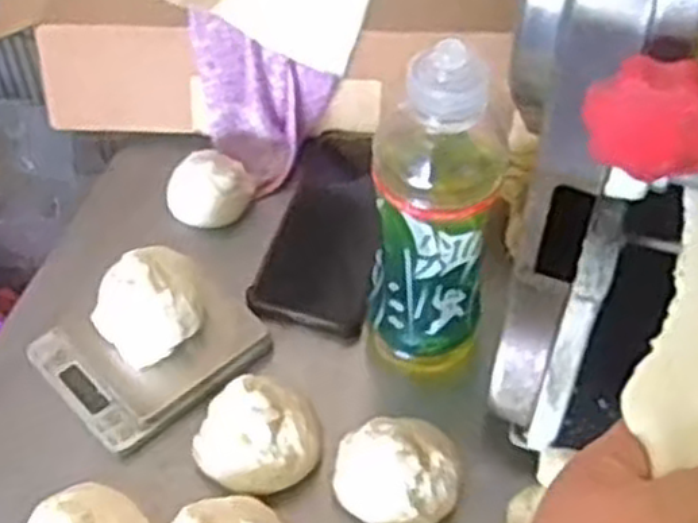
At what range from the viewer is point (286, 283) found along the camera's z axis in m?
0.882

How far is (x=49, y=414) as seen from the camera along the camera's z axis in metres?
0.622

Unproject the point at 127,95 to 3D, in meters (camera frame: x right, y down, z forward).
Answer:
(-0.164, -0.123, 0.743)

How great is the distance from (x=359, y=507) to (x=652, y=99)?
319 millimetres

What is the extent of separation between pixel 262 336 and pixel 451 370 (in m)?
0.125

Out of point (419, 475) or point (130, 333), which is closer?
point (419, 475)

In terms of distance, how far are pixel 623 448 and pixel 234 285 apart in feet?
1.198

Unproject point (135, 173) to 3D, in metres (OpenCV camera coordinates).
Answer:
(-0.158, -0.066, 0.744)

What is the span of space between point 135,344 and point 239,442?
3.84 inches

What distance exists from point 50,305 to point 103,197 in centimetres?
10.3

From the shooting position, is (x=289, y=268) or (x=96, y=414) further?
(x=289, y=268)

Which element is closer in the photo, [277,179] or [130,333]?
[130,333]

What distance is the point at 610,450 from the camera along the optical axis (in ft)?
1.183

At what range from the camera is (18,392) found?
63.4 cm

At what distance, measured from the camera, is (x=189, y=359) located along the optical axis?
2.127 ft

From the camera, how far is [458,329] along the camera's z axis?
617 millimetres

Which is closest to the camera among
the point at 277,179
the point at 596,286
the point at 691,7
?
the point at 691,7

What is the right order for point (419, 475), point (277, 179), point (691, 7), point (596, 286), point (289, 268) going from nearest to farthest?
point (691, 7) < point (596, 286) < point (419, 475) < point (277, 179) < point (289, 268)

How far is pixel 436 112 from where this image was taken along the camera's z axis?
1.646 ft

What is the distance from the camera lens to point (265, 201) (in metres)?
0.735

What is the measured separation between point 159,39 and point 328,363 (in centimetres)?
27.6

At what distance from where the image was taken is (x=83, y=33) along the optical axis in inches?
28.81

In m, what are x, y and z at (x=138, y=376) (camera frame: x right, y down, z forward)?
(-0.134, 0.073, 0.633)
